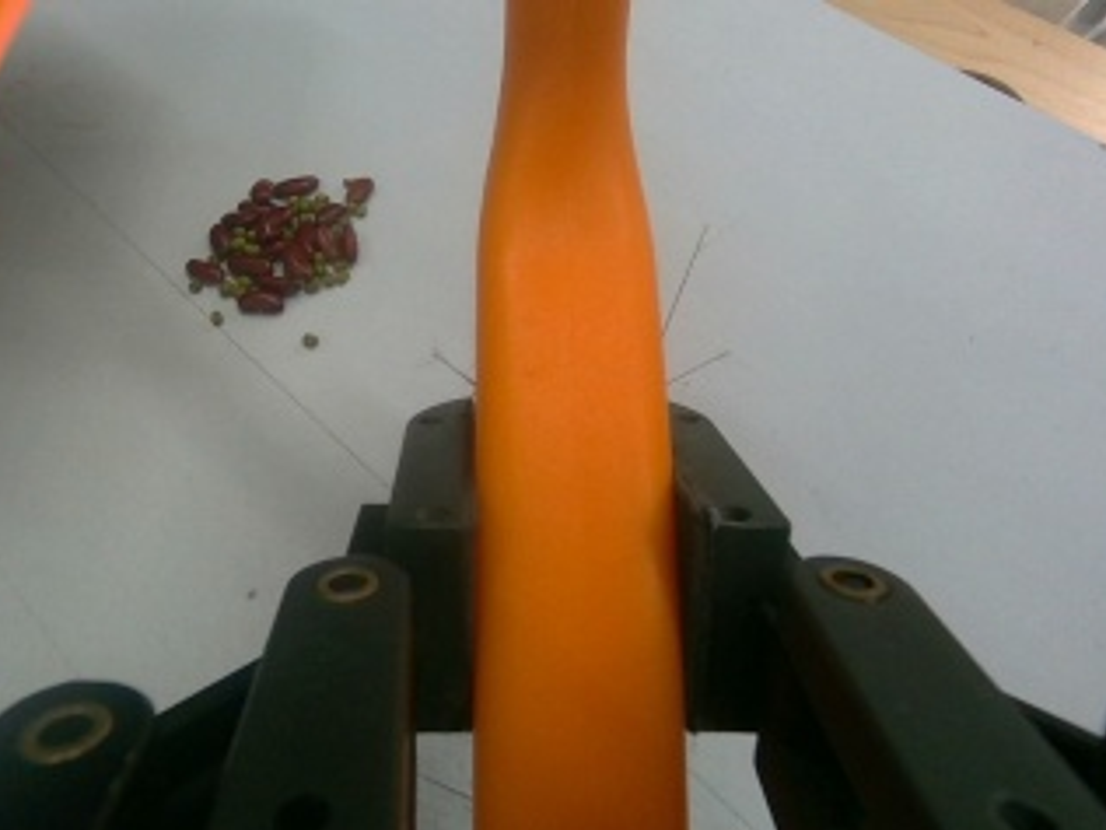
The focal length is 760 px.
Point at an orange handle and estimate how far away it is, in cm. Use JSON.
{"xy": [582, 772], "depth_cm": 7.5}
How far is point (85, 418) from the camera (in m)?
0.231
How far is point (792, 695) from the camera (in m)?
0.072
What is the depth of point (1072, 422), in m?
0.238
